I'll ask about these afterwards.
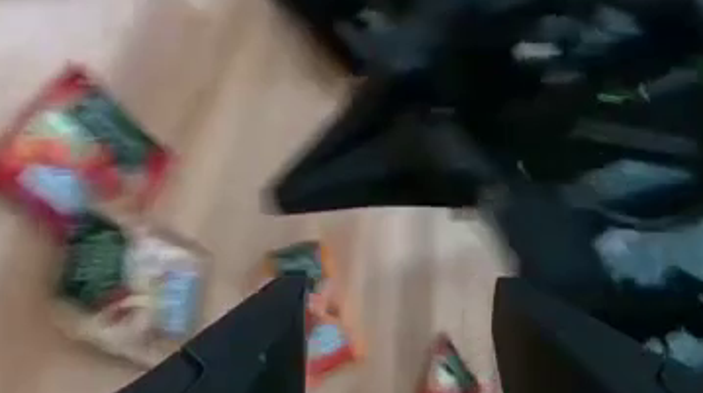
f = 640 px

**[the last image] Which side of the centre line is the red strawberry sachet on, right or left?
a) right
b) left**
b

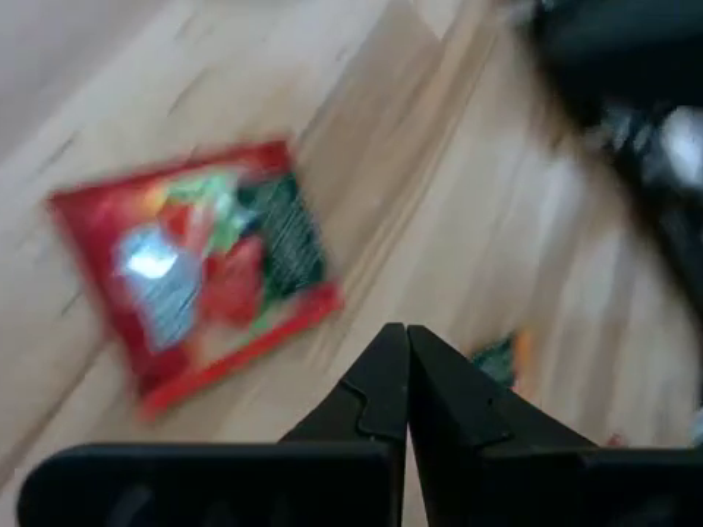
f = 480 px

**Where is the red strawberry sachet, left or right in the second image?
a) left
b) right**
a

